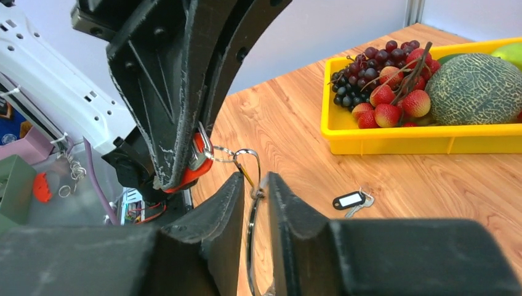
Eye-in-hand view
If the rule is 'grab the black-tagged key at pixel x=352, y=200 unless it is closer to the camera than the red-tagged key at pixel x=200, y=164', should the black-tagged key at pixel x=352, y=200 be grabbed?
yes
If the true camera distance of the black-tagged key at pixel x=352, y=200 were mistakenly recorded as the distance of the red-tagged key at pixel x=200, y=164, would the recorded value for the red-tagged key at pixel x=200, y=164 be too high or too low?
too high
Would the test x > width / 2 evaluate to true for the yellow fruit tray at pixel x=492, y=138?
yes
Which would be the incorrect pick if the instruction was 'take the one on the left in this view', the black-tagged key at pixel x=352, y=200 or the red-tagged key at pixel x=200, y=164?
the black-tagged key
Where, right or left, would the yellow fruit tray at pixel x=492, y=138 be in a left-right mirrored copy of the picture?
left
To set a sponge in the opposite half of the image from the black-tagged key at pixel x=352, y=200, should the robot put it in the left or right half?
left
